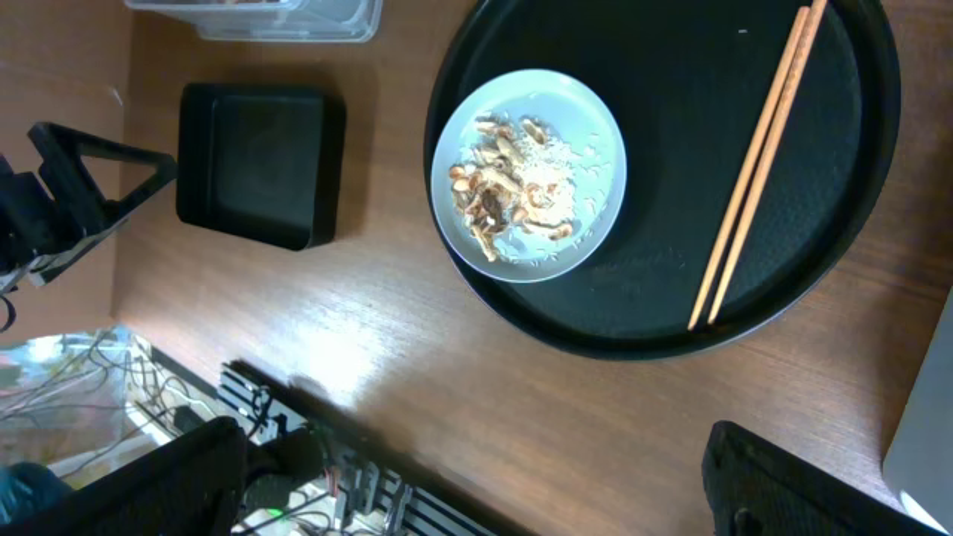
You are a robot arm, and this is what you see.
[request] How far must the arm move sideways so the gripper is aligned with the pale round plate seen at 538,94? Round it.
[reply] Right 6 centimeters
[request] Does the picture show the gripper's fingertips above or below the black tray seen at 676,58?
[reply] Below
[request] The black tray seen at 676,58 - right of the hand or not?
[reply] Yep
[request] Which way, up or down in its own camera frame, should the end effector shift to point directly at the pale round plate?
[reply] Up
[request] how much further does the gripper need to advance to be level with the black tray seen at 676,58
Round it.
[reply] 34 centimeters
